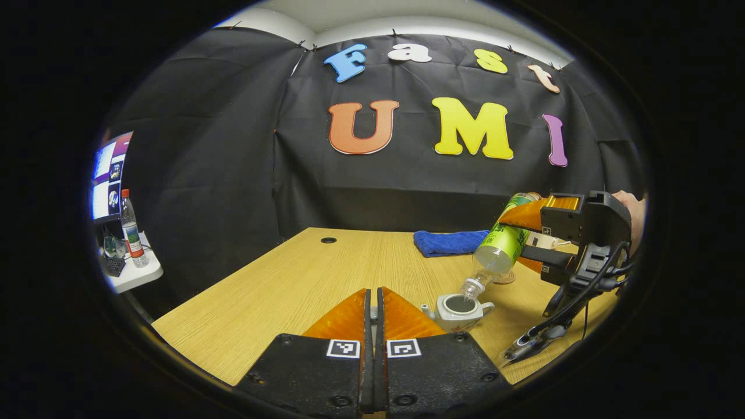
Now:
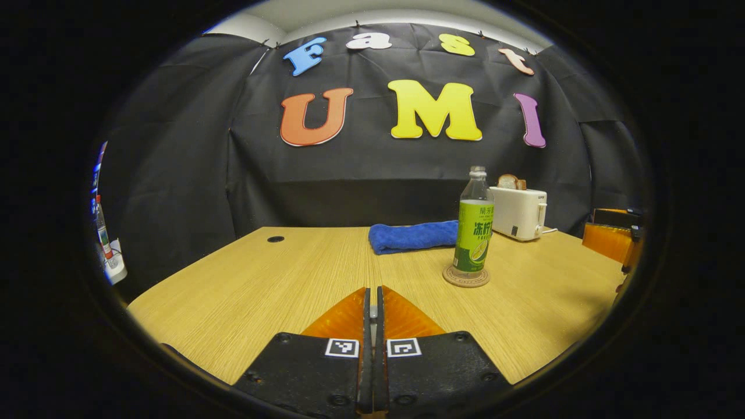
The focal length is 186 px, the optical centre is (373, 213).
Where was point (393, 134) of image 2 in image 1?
[437, 149]
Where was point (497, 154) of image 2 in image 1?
[525, 173]
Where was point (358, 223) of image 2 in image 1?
[401, 229]
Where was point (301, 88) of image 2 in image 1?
[347, 96]
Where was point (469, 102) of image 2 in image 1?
[503, 123]
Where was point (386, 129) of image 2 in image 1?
[430, 144]
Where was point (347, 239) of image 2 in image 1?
[396, 243]
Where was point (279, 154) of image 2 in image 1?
[329, 160]
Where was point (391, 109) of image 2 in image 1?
[435, 125]
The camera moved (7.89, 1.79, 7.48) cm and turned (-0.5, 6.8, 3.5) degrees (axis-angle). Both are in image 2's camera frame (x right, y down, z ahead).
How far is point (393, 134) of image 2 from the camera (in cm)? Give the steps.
Same point in image 1: (437, 149)
Lens distortion: too large to triangulate
Estimated depth ≈ 58.3 cm
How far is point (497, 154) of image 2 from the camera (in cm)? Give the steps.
Same point in image 1: (525, 173)
Lens distortion: too large to triangulate
Estimated depth ≈ 55.8 cm
